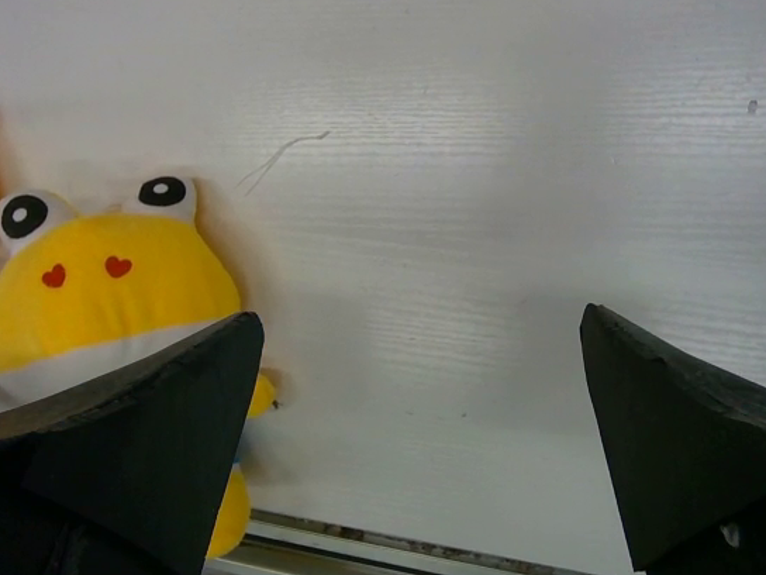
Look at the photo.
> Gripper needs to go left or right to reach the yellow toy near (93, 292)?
Left.
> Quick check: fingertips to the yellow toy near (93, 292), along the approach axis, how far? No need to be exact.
Roughly 7 centimetres.
